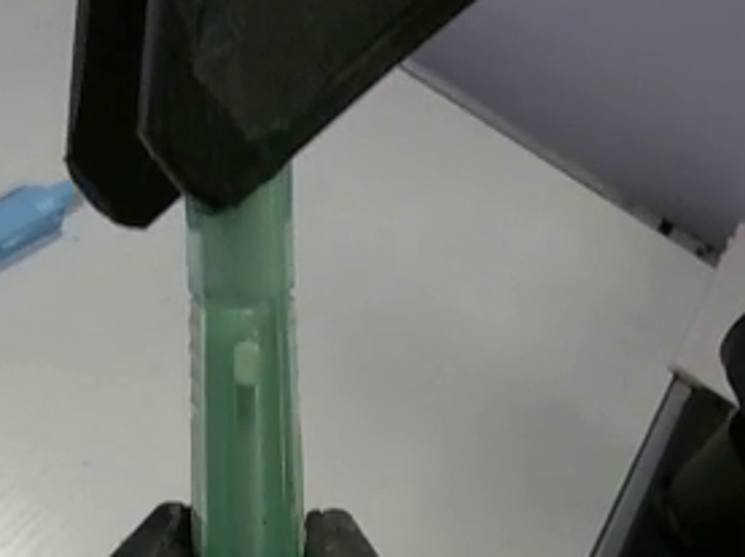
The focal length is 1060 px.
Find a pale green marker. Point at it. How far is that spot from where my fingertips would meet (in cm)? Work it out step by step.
Where the fingertips would meet: at (254, 525), depth ≈ 14.9 cm
Pale green marker: at (248, 515), depth ≈ 11.9 cm
Ahead = object depth - fingertip depth = 11.9 - 14.9 = -3.0 cm
Right of the fingertips ≈ 0.1 cm
Down from the fingertips ≈ -0.4 cm
Total distance = √(ahead² + right² + down²) = √((-3.0)² + 0.1² + (-0.4)²) = 3.0 cm
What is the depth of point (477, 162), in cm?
66.6
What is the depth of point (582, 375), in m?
0.562
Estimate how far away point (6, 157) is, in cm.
52.2
